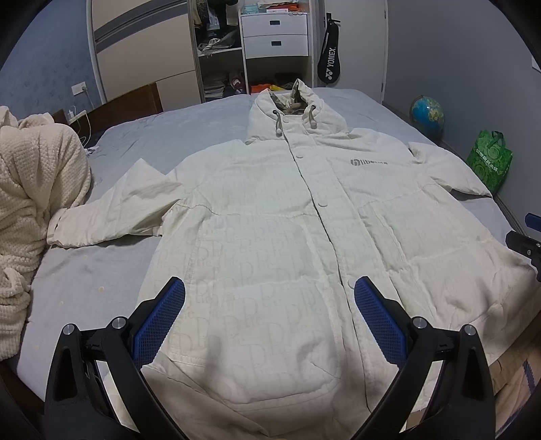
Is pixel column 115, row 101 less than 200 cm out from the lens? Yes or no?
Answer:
Yes
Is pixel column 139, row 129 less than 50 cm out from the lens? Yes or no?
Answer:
No
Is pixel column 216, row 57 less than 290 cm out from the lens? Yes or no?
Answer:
Yes
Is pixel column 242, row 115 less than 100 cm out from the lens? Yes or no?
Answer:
Yes
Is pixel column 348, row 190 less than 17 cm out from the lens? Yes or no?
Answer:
No
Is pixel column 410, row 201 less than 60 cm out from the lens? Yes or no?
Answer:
Yes
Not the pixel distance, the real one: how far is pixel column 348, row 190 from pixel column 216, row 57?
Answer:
169.6 cm
